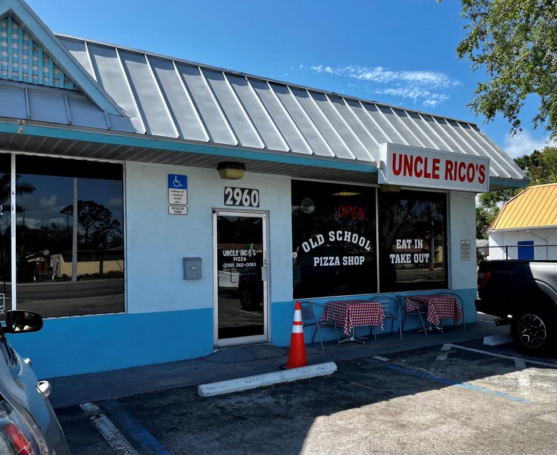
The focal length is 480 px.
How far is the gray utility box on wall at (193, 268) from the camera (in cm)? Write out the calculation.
Endpoints: (192, 257), (192, 280)
Real size ~ 35.2 cm
Apparent size = 280 - 257 = 23 px
Distance from the camera = focal length * real size / apparent size = 480 * 35.2 / 23 = 734.6 cm
